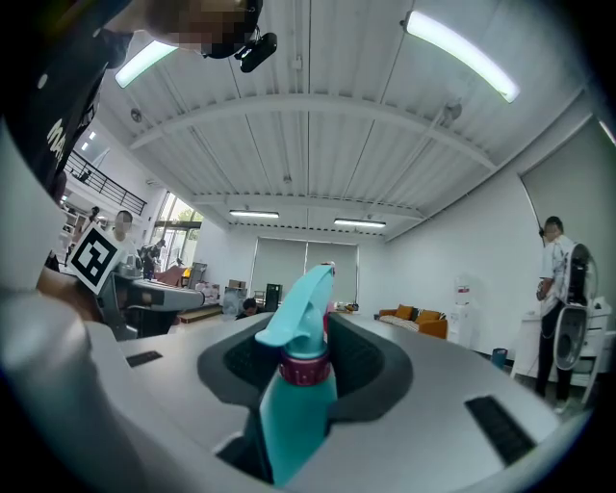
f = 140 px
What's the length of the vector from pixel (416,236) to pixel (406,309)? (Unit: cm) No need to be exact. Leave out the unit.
182
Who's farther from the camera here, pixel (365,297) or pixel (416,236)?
pixel (365,297)
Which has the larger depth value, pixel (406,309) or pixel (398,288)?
pixel (398,288)
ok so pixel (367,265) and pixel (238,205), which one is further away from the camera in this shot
pixel (367,265)
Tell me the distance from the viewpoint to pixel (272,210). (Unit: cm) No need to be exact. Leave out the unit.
357
